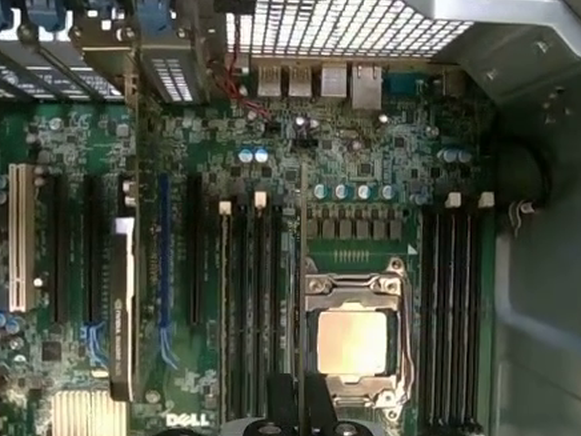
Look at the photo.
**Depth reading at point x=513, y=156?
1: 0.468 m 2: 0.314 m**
2

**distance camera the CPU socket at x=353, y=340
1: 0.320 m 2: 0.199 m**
1

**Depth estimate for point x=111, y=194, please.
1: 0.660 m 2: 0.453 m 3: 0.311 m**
3

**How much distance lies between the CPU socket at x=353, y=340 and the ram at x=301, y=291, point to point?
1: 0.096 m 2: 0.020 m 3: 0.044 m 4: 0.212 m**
3

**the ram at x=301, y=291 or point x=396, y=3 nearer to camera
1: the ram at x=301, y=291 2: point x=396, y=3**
2

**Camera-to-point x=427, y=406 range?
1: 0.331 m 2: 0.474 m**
1

